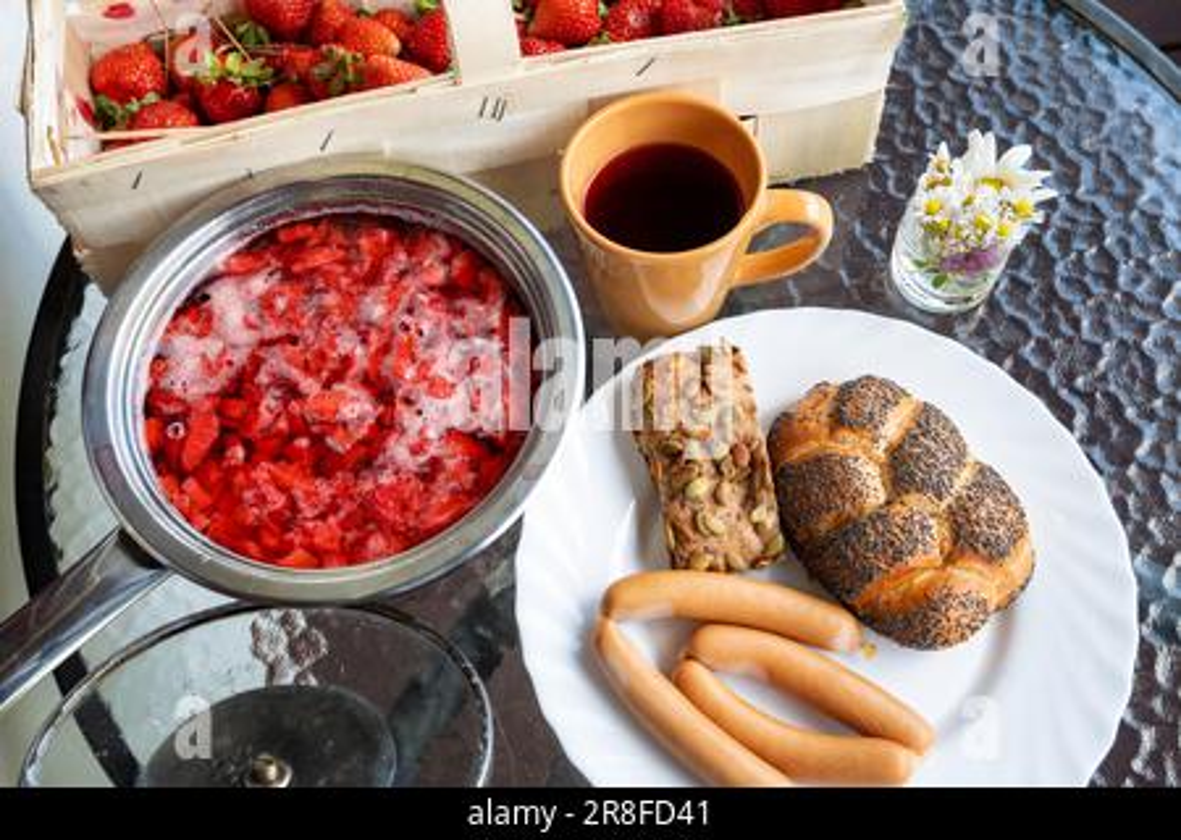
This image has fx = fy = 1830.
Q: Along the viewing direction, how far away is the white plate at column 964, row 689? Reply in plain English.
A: The distance between the lens and the white plate at column 964, row 689 is 725 mm.
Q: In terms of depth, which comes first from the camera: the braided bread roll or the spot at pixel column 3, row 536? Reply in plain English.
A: The braided bread roll and the spot at pixel column 3, row 536 differ in depth, and the closer of them is the braided bread roll.
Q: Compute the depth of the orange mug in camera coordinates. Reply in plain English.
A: The orange mug is at a depth of 747 mm.
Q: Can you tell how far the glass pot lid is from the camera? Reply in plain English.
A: The glass pot lid has a depth from the camera of 753 mm.
